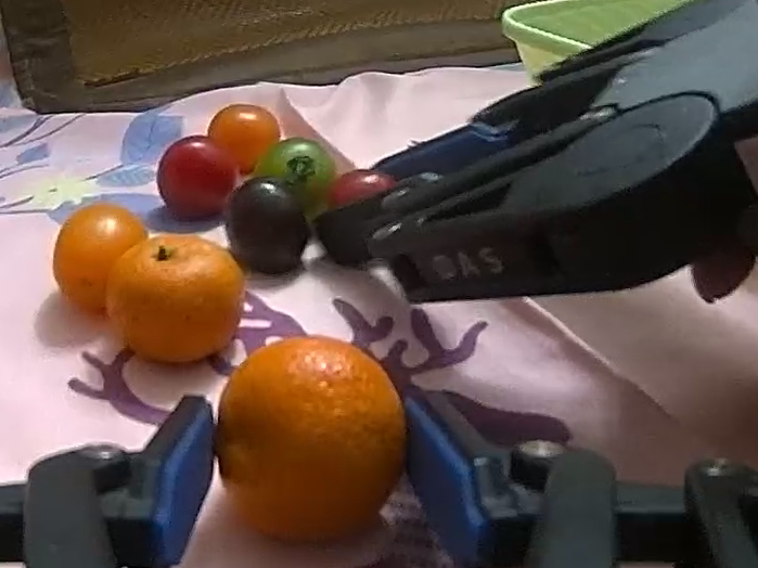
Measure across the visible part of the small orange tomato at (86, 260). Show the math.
Actual span ≈ 3.1 cm
Edge pixels: (66, 298), (117, 206)
Apparent span = √((117 − 66)² + (298 − 206)²) = 105 px
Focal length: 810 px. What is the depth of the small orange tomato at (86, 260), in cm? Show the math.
Distance = focal length × actual span / apparent span = 810 × 3.1 / 105 = 23.9 cm
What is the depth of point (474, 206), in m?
0.173
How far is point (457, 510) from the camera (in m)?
0.107
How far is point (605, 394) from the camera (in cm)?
19.0
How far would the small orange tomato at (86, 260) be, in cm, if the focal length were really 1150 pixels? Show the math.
Distance = focal length × actual span / apparent span = 1150 × 3.1 / 105 = 34.0 cm
